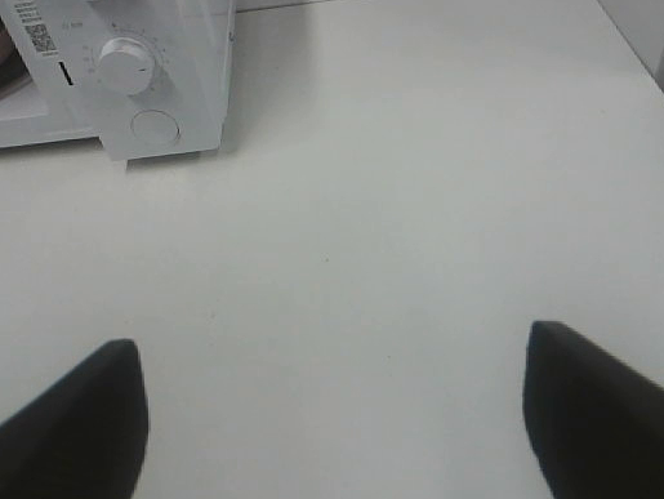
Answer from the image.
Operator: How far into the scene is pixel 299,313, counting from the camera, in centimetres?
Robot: 41.5 centimetres
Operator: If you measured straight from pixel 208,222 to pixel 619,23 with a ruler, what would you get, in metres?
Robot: 0.392 metres
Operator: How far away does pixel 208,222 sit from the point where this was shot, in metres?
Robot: 0.470 metres
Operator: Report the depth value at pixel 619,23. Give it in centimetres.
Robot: 55.8 centimetres
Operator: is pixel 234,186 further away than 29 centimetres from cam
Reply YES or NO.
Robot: YES
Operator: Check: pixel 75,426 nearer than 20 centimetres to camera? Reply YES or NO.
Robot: YES
